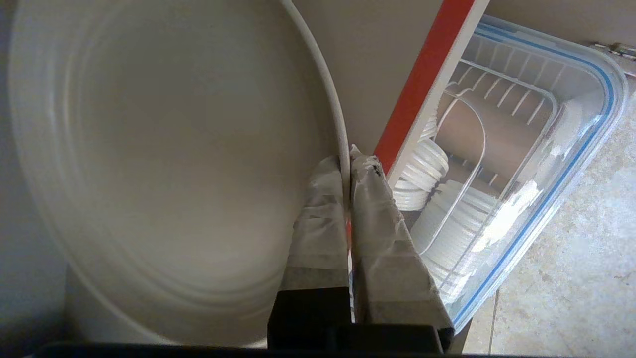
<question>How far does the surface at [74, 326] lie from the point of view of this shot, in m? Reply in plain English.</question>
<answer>Seen from the camera, the surface at [74, 326] lies at a depth of 0.347 m.</answer>
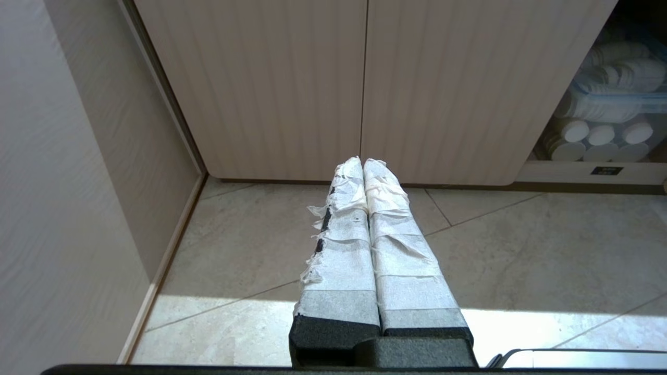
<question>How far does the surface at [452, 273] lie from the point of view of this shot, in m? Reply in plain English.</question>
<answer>Seen from the camera, the surface at [452, 273] lies at a depth of 0.821 m.</answer>
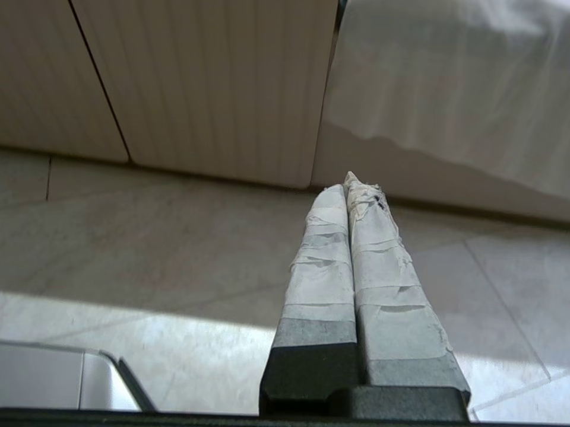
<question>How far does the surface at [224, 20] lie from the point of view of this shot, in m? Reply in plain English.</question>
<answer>Seen from the camera, the surface at [224, 20] lies at a depth of 0.604 m.</answer>
